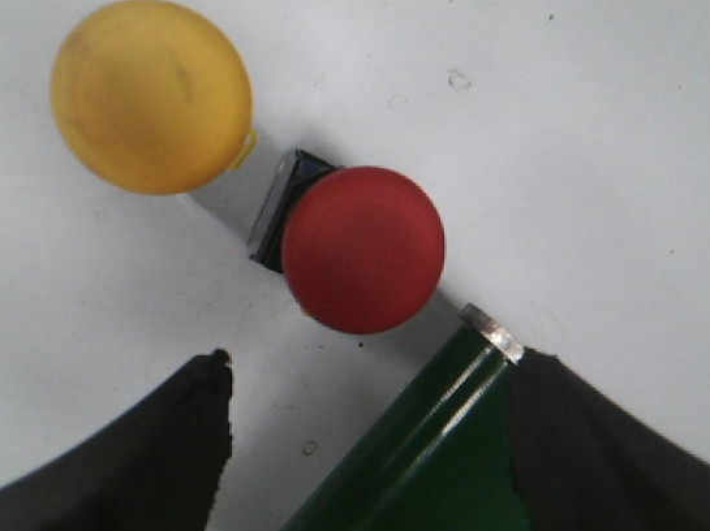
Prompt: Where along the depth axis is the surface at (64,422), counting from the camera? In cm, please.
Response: It's about 21.1 cm away.

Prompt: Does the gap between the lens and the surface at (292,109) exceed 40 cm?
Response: no

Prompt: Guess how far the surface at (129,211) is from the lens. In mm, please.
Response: That's 202 mm.

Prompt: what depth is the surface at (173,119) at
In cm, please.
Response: It's 13.1 cm away.

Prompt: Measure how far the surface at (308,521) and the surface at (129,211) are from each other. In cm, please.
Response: Just about 10.6 cm.

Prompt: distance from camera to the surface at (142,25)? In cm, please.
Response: 12.6 cm.

